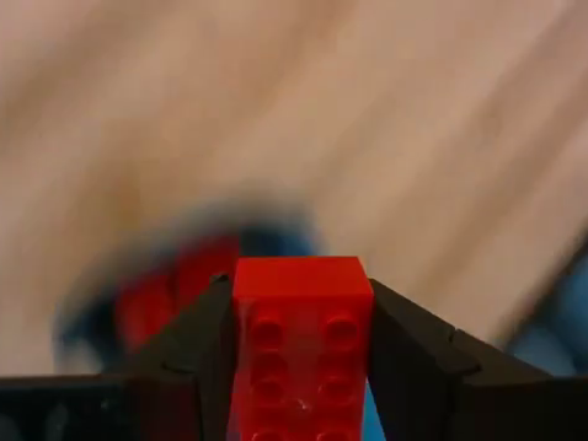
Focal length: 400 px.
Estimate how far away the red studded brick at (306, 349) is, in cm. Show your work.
Real size: about 2.9 cm
Endpoints: (236, 347), (367, 351)
Apparent size = sqrt((367 - 236)^2 + (351 - 347)^2) = 131 px
Depth = focal length * real size / apparent size = 400 * 2.9 / 131 = 8.9 cm
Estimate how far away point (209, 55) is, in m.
0.189
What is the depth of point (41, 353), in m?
0.187
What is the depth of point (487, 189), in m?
0.253
